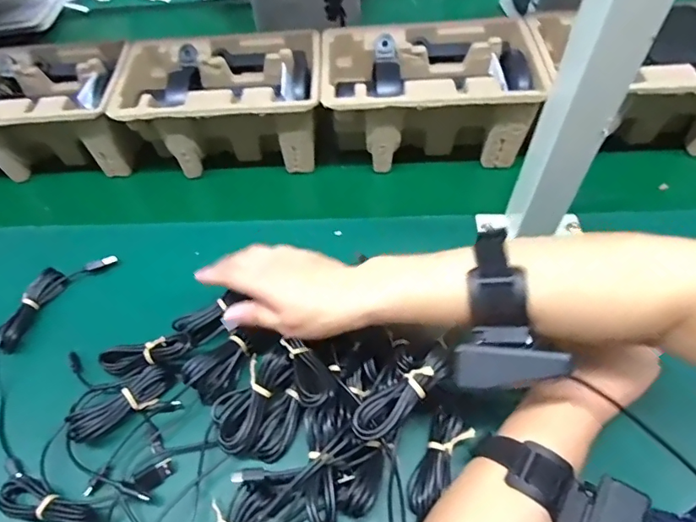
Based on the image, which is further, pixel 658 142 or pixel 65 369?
pixel 658 142

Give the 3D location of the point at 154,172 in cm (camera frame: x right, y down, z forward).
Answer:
(-24.0, -11.0, 59.0)

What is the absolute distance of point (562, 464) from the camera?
1.096 feet

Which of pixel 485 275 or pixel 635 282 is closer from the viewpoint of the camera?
pixel 635 282

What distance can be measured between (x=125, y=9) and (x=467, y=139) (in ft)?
2.131

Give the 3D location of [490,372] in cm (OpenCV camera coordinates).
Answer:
(9.3, 7.3, 33.4)

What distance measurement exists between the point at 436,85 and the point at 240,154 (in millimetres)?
242

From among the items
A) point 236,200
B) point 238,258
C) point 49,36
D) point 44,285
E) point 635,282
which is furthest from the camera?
point 49,36

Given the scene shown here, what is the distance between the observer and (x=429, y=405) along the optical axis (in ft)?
1.325

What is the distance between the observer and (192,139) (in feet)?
1.775

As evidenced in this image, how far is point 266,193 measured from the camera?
0.599 metres

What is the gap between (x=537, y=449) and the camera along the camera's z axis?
339 millimetres

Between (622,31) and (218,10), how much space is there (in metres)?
0.710

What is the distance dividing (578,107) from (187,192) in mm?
425

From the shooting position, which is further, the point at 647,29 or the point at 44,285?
the point at 44,285

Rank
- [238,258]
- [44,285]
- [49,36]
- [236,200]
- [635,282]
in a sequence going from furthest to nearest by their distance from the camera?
[49,36] → [236,200] → [44,285] → [238,258] → [635,282]

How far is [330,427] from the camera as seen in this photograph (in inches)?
14.70

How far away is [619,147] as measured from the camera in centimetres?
60.6

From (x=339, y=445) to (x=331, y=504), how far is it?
4.0 centimetres

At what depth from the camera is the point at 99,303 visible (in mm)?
483

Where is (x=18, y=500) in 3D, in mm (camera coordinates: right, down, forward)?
(-258, 187, 362)

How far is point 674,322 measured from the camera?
289 millimetres

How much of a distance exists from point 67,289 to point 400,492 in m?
0.374
